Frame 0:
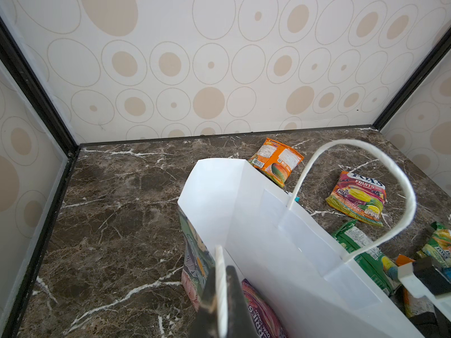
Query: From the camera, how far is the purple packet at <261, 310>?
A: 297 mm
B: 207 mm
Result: A
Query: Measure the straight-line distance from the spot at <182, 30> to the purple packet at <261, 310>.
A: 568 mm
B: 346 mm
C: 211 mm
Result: A
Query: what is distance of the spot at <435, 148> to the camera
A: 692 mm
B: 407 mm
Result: A
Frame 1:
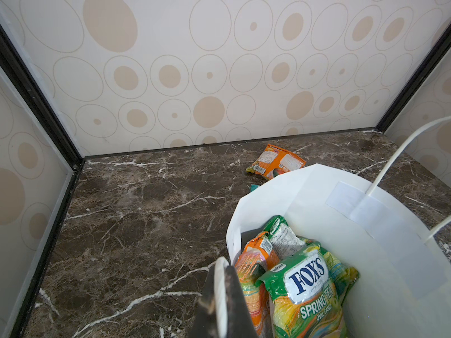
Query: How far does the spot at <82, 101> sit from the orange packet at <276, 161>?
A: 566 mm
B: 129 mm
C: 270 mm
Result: A
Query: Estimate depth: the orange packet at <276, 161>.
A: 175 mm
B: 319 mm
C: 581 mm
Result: C
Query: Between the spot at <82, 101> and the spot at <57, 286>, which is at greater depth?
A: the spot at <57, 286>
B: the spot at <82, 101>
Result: B
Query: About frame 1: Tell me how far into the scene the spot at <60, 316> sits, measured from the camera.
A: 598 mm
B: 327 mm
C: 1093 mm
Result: B
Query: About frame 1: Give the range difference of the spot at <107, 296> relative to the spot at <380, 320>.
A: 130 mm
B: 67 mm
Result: A
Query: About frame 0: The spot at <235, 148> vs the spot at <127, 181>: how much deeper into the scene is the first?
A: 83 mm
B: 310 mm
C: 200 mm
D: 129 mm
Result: D
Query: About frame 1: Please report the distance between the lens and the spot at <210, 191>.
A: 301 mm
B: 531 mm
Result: B
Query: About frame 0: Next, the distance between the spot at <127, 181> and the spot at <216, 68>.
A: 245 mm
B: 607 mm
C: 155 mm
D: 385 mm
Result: D
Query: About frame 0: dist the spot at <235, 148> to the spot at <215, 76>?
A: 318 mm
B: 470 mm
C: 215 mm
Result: C
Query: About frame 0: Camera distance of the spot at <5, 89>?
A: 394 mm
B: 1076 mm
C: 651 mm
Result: A
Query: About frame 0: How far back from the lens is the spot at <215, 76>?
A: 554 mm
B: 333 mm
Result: A
